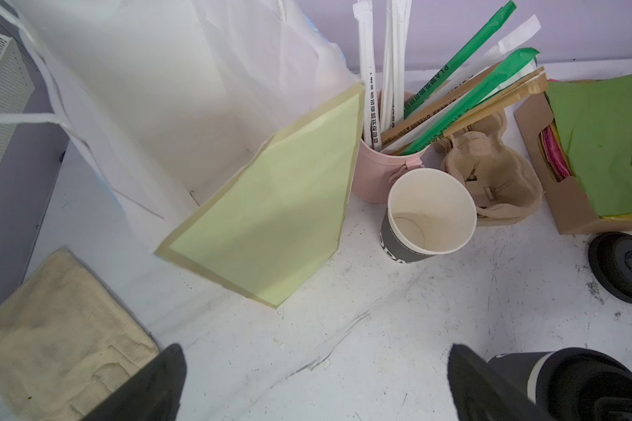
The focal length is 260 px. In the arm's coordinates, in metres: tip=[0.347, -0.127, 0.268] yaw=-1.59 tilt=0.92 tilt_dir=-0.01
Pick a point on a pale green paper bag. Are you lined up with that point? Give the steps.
Pale green paper bag: pixel (257, 239)
Where the gripper would land, going straight down: (319, 352)
Error right in the image ~ -0.034 m
Error up in the image ~ 0.057 m
Image right, in the arm's axes = (cos(yaw), sin(yaw)) = (cos(-1.59), sin(-1.59)) = (-0.019, -1.000)
Image up, in the arm's axes = (-sin(yaw), cos(yaw)) = (1.000, -0.019)
Move = error right * image right + error up * image up = -0.034 * (-0.019, -1.000) + 0.057 * (1.000, -0.019) = (0.058, 0.033) m
Target = tip + move = (0.347, -0.127) + (0.058, 0.033) = (0.405, -0.094) m
Distance to move = sqrt(0.058**2 + 0.033**2) = 0.067 m
Lined up (within 0.02 m)? 0.067 >= 0.02, so no
